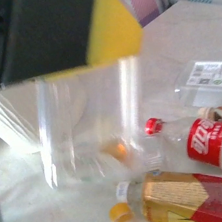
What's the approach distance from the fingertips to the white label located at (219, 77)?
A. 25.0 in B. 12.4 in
B
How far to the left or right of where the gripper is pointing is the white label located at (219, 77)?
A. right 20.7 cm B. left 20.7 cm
A
